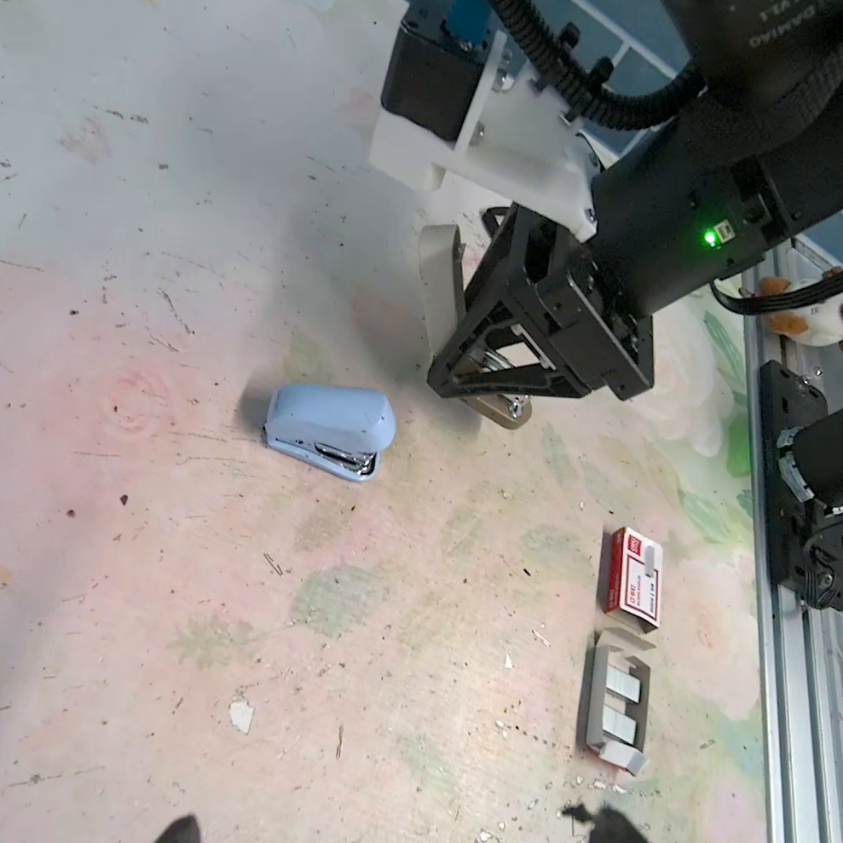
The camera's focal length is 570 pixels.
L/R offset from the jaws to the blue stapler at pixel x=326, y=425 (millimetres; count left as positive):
+28
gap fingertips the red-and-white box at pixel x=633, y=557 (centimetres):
28.7
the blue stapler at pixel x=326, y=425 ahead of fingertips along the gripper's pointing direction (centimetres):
19.0
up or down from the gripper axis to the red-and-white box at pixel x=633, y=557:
down
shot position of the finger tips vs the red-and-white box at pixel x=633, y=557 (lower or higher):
lower
